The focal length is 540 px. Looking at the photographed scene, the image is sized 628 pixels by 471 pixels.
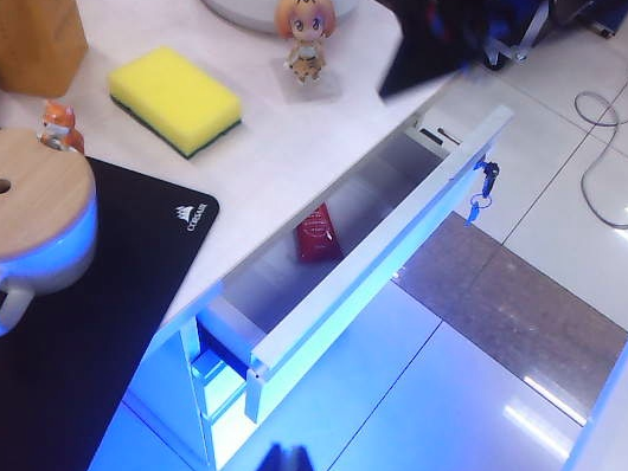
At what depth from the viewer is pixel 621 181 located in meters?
1.61

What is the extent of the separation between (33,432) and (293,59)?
381mm

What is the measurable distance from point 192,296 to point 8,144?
0.16 m

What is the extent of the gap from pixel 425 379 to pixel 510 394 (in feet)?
0.64

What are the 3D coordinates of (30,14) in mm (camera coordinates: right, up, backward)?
(-223, 174, -438)

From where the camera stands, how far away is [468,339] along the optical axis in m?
1.26

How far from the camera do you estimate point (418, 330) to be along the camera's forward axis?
49.24 inches

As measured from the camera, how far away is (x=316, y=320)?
44.4 cm

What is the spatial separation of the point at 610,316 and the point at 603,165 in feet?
1.78

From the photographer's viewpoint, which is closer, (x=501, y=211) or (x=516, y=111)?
(x=501, y=211)

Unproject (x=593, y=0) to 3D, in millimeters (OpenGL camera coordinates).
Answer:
(1008, 850, -1912)

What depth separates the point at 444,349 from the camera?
4.051 feet

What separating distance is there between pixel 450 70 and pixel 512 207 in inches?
49.70

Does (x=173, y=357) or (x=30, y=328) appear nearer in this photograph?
(x=30, y=328)

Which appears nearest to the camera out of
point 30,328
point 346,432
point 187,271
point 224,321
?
point 30,328

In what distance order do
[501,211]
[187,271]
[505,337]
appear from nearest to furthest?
[187,271]
[505,337]
[501,211]

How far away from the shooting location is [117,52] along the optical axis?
0.55 meters

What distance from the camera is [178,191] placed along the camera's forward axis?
46.2 cm

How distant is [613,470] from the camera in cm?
40.0

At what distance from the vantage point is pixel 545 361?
1249 millimetres

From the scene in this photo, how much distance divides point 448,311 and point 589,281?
16.48 inches

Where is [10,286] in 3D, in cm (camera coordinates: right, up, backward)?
(-19.5, -3.3, -35.7)

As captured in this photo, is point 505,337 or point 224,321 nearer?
point 224,321
